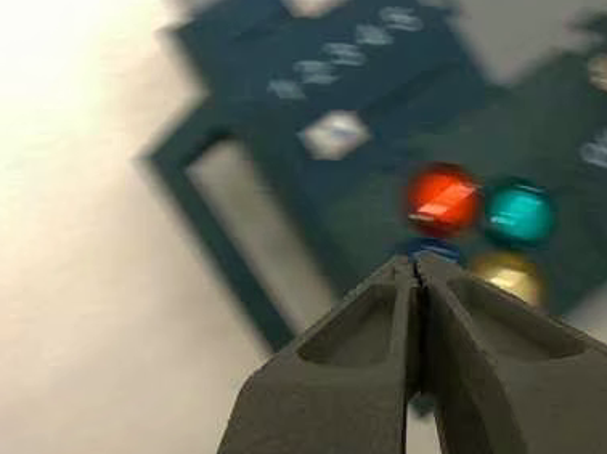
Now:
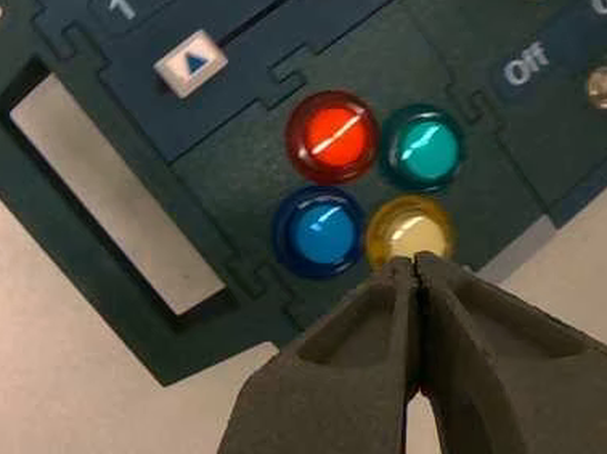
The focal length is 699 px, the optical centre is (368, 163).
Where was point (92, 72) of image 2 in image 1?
[263, 139]
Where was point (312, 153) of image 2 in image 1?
[425, 211]
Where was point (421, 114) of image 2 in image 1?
[516, 185]
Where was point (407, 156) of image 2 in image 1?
[504, 220]
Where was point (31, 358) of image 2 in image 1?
[181, 376]
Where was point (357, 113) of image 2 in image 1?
[463, 181]
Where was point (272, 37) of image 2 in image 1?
[399, 119]
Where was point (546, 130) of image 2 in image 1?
out of view
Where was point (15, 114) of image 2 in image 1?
[191, 174]
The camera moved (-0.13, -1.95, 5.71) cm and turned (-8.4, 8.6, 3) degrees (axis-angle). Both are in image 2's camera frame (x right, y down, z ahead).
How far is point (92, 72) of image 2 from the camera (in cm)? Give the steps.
Same point in image 1: (263, 139)
Lens distortion: small
Without the rotation = (263, 139) rotated by (8.4, -8.6, -3) degrees = (146, 41)
Parallax in x = 146 - 92 = 54 px
Pixels from centre = 146 - 368 = -222 px
Depth = (focal length * move right - pixels from centre * move ahead) / parallax = (699 * (-0.13) - (-222) * 5.71) / 54 = (-90.87 - (-1267.62)) / 54 = 1176.75 / 54 = 21.8 cm
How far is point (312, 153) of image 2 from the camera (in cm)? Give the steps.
Same point in image 1: (425, 211)
Lens distortion: small
Without the rotation = (425, 211) rotated by (8.4, -8.6, -3) degrees = (319, 108)
Parallax in y = 108 - 153 = -45 px
Pixels from centre = 108 - 163 = -55 px
Depth = (focal length * move down - pixels from centre * move ahead) / parallax = (699 * (-1.95) - (-55) * 5.71) / (-45) = (-1363.05 - (-314.05)) / (-45) = -1049 / (-45) = 23.3 cm
